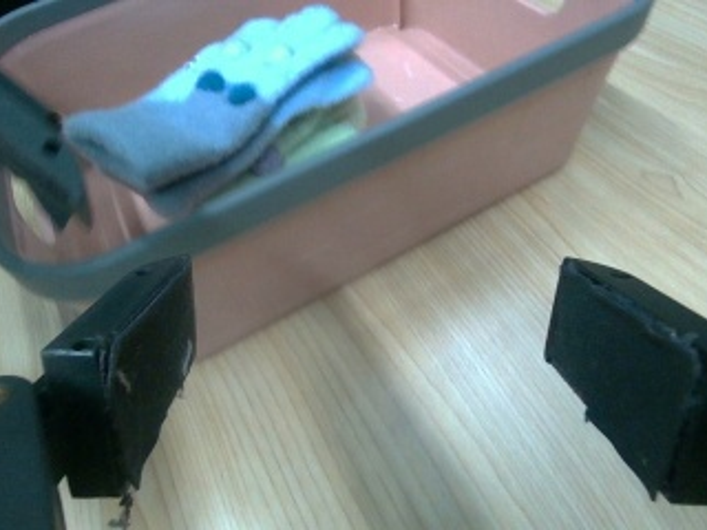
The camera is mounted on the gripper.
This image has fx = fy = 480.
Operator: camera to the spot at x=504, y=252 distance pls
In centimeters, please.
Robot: 23.0
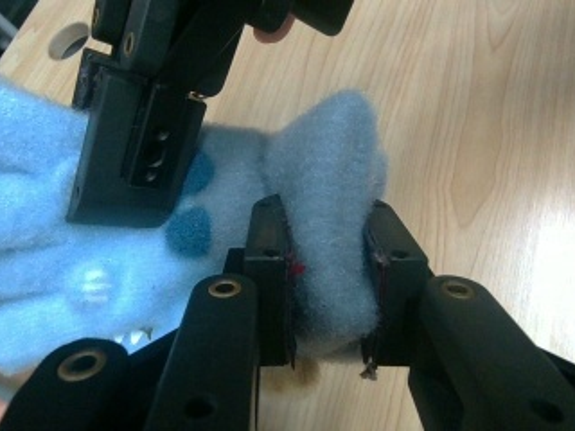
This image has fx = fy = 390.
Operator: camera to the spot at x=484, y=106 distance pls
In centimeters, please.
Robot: 24.2
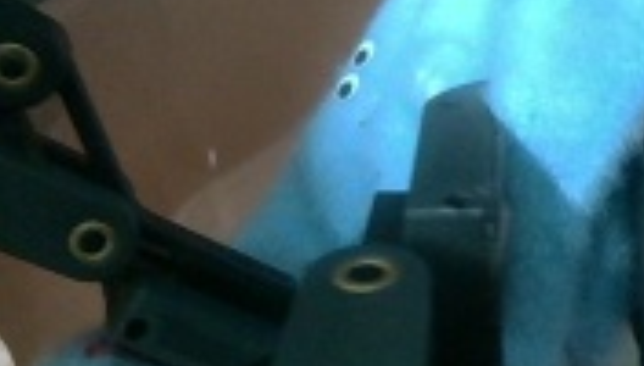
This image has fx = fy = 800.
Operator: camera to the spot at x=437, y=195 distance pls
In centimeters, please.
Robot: 7.4
